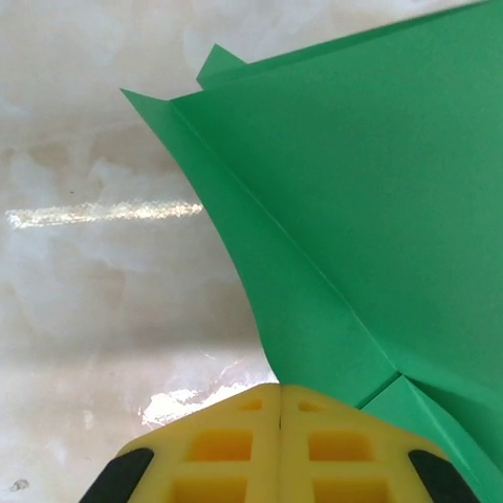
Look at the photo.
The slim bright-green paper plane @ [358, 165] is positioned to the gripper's right.
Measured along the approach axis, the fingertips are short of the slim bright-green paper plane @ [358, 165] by 5 centimeters.
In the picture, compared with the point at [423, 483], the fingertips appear higher.
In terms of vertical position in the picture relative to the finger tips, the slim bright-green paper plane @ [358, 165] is further up.
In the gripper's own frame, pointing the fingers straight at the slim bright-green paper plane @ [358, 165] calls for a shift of 2 centimeters right and 4 centimeters up.
